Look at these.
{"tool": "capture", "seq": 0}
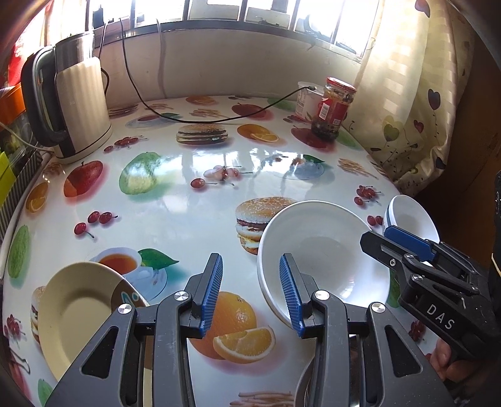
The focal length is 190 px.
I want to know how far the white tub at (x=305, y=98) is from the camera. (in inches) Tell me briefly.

It's about 15.1 in away.

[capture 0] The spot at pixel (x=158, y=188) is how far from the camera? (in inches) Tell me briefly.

Its depth is about 9.1 in.

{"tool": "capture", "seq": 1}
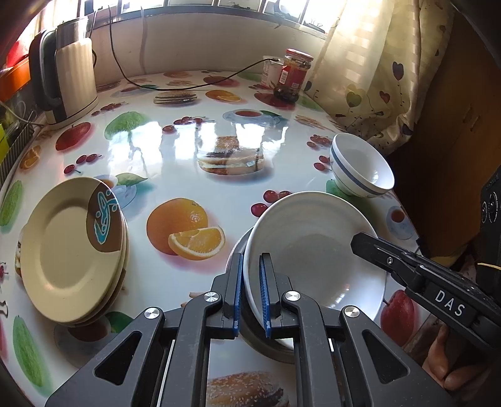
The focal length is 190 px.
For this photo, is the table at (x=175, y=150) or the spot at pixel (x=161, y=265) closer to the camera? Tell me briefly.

The spot at pixel (x=161, y=265), by the look of it.

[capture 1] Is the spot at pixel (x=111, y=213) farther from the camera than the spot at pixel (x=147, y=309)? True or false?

True.

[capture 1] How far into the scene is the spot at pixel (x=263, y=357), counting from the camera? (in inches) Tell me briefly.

5.1 in from the camera.

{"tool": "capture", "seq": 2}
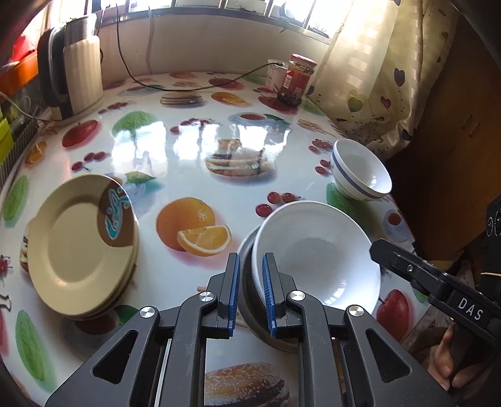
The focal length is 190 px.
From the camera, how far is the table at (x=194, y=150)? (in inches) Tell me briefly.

Roughly 10.2 in from the viewpoint.

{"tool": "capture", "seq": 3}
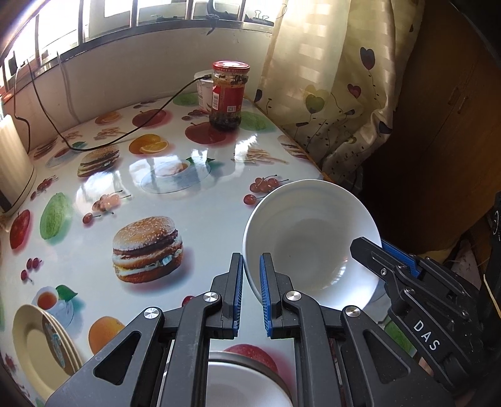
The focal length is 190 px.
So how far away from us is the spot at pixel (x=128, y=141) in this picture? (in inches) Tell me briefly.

Estimated at 12.0 in.

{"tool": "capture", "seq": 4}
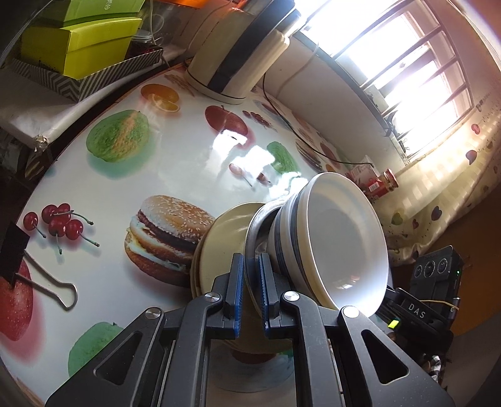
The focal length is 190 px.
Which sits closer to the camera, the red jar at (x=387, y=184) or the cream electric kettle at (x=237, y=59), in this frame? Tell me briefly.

the cream electric kettle

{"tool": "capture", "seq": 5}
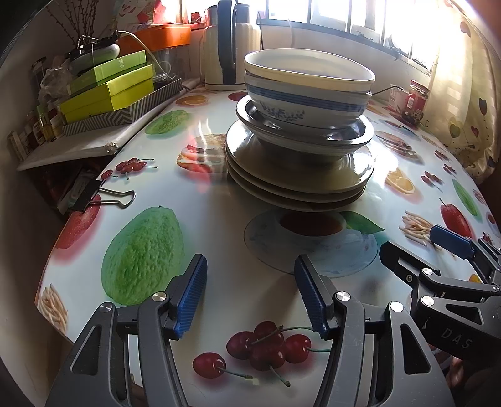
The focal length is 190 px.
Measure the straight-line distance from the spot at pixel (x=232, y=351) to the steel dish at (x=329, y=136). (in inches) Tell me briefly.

Around 6.2 in.

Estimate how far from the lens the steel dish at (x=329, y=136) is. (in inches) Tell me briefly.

5.0 in, roughly.

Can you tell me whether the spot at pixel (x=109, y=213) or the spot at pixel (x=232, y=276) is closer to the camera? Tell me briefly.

The spot at pixel (x=232, y=276) is nearer.

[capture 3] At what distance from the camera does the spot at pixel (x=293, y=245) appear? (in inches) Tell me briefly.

Close to 6.0 in.

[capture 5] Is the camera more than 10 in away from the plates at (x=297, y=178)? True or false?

False.

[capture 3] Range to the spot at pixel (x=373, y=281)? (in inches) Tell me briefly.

4.7 in, roughly.

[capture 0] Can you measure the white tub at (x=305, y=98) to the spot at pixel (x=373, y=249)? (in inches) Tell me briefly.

~15.5 in

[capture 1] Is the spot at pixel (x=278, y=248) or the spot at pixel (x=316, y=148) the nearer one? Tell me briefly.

Pretty sure it's the spot at pixel (x=278, y=248).

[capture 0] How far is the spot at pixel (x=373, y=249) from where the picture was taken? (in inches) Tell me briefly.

It's 4.7 in away.

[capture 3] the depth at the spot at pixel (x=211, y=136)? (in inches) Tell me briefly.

Depth: 13.4 in.

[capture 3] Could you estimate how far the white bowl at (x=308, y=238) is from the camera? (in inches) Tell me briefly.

6.1 in from the camera.

